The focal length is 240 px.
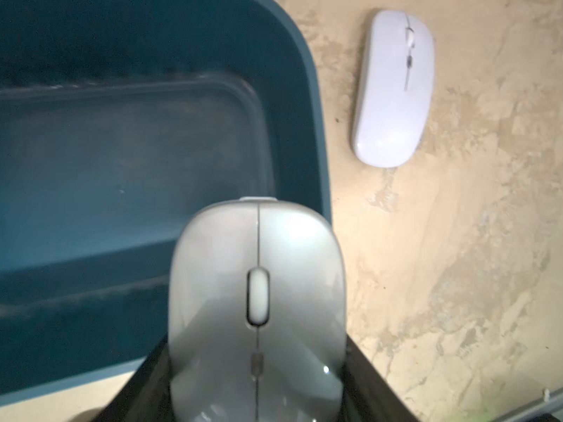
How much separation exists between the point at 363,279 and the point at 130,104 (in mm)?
217

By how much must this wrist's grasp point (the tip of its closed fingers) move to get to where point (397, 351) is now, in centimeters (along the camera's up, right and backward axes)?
(-7.4, 11.6, -13.9)

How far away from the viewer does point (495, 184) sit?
0.243 meters

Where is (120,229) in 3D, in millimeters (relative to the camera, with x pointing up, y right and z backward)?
(-12, -108, -149)

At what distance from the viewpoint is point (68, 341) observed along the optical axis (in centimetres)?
12.6

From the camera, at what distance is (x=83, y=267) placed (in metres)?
0.145

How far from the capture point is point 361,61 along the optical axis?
0.615 feet

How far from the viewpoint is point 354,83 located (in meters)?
0.188

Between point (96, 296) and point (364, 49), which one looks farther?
point (364, 49)

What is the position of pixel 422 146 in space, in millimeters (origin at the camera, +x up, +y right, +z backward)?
(51, 118, -212)

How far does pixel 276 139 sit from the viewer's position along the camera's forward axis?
0.170 m

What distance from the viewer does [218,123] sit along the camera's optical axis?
0.524ft

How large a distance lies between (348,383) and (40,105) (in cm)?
20.0

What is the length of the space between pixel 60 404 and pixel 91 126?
18.1cm

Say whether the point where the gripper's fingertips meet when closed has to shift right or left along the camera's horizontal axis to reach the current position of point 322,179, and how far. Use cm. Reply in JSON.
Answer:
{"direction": "right", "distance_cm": 3.1}

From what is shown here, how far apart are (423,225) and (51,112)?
290 millimetres

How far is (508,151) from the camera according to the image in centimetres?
24.2

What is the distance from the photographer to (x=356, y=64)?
0.187m

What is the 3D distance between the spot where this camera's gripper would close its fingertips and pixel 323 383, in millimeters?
37

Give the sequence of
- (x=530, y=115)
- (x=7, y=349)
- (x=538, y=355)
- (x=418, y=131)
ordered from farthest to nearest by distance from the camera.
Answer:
(x=538, y=355)
(x=530, y=115)
(x=418, y=131)
(x=7, y=349)

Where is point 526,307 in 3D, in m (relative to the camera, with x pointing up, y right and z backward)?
(-0.094, 0.252, -0.276)

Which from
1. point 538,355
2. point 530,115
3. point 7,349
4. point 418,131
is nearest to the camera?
point 7,349

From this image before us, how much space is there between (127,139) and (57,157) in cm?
4.3

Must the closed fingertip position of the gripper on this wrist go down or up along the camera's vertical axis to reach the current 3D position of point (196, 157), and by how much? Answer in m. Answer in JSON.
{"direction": "up", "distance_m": 0.083}

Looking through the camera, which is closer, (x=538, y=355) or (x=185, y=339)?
(x=185, y=339)

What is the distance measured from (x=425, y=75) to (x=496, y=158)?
0.393 ft

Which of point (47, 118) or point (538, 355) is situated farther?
point (538, 355)
